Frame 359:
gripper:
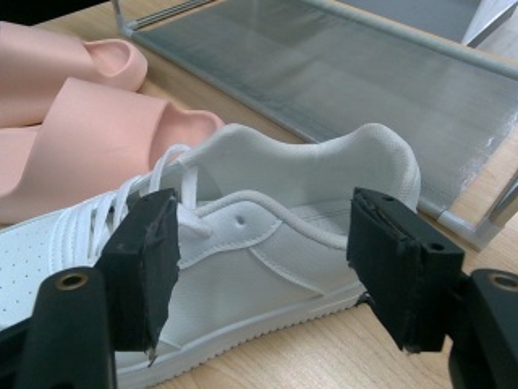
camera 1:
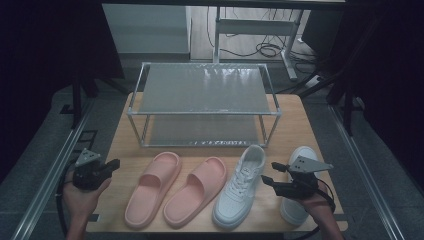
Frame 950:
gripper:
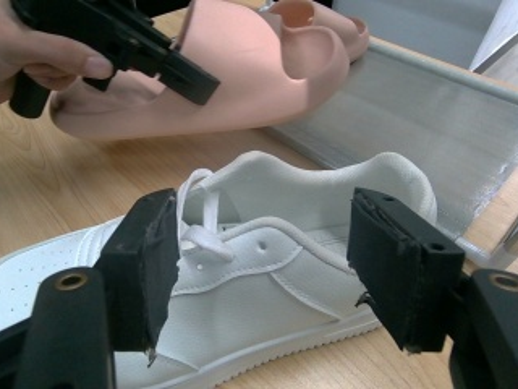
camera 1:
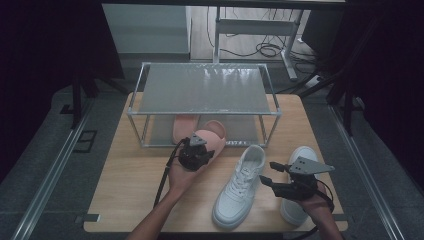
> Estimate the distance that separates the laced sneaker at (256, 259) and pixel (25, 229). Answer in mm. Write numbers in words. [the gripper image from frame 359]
one hundred thirty-six millimetres
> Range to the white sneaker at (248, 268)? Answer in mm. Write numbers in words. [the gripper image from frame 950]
one hundred sixty-two millimetres
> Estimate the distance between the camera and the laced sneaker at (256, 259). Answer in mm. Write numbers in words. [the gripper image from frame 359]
one hundred sixty-two millimetres
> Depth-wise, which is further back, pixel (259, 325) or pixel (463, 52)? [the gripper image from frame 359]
pixel (463, 52)
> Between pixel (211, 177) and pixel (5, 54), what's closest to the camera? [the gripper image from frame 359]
pixel (211, 177)
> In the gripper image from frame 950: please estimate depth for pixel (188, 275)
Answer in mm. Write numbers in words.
one hundred sixty-five millimetres
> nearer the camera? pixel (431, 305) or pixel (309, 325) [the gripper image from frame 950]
pixel (431, 305)
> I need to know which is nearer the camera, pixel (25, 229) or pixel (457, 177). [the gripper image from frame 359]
pixel (25, 229)
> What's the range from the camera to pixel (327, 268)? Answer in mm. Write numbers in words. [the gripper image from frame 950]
one hundred seventy millimetres
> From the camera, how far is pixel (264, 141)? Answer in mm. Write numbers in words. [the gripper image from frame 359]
one hundred ninety-five millimetres
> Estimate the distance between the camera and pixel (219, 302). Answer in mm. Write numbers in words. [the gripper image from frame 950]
one hundred sixty-eight millimetres
